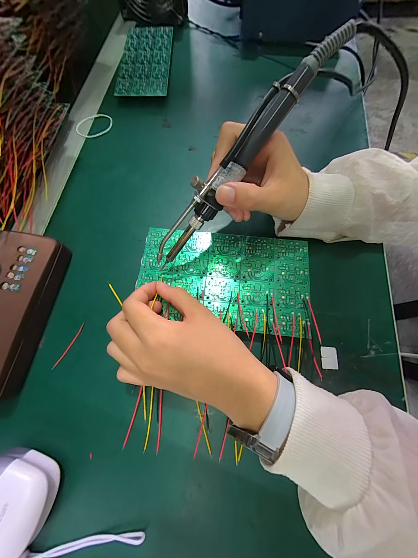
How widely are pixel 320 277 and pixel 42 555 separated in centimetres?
33.6

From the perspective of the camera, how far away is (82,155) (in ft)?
0.93

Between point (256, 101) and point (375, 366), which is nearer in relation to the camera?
point (375, 366)

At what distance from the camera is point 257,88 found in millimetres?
330

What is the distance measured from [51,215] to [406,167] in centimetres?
39.1

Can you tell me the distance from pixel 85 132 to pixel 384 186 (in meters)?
0.38

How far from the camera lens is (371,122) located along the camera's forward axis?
4.069ft

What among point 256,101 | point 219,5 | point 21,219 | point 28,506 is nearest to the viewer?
point 28,506

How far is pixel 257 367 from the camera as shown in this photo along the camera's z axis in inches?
6.07

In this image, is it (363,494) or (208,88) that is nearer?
(363,494)

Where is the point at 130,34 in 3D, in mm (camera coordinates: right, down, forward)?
(-132, -414, 351)

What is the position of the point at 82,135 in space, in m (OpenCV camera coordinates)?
(-0.181, -0.205, 0.296)

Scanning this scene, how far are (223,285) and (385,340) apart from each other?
170 millimetres

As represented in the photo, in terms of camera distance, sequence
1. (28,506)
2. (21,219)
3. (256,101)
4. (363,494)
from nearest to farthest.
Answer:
(363,494) → (28,506) → (21,219) → (256,101)

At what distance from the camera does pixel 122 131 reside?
30.0cm

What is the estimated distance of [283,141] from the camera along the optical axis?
16.1 centimetres

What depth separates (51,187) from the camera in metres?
0.27

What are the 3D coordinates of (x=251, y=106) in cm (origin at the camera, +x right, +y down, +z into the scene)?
(6.5, -26.8, 32.3)

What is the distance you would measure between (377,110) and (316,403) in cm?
183.8

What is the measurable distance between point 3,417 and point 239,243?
10.93 inches

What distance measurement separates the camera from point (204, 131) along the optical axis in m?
0.31

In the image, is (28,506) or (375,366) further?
(375,366)

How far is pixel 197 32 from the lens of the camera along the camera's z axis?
14.64 inches
